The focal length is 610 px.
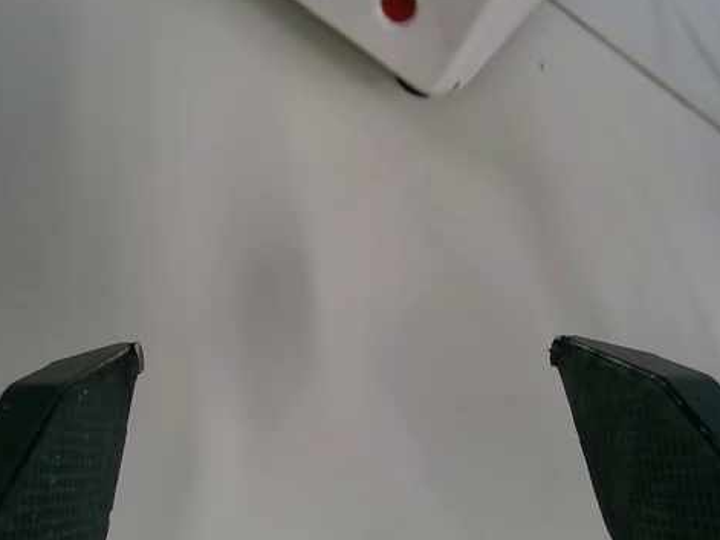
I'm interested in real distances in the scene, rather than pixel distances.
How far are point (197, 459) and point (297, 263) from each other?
0.238 ft

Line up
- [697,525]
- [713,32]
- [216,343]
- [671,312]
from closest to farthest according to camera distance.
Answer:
[697,525] < [216,343] < [671,312] < [713,32]

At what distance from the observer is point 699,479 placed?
0.066 meters

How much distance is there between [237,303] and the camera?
7.23 inches

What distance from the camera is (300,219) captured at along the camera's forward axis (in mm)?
210

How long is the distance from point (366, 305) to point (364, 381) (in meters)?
0.028

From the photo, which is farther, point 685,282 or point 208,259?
point 685,282

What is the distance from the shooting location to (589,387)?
9.2 cm

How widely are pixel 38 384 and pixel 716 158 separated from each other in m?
0.369

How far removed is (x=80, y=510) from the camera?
7.2 centimetres

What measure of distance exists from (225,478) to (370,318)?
2.76 inches

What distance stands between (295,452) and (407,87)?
164mm

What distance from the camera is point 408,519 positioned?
6.48 inches

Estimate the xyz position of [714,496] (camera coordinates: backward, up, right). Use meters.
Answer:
(-0.064, -0.024, 0.037)

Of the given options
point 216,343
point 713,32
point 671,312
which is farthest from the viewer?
point 713,32

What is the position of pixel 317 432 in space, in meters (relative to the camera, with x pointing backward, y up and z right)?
(-0.171, -0.047, -0.012)

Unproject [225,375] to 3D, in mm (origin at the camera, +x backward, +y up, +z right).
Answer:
(-170, -30, -39)

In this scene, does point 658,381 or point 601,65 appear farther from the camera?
point 601,65

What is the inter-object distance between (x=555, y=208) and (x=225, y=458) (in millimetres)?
183

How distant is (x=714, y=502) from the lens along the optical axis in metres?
0.064

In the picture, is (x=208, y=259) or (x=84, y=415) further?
(x=208, y=259)

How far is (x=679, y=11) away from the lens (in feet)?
1.280

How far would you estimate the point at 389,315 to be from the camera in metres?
0.201
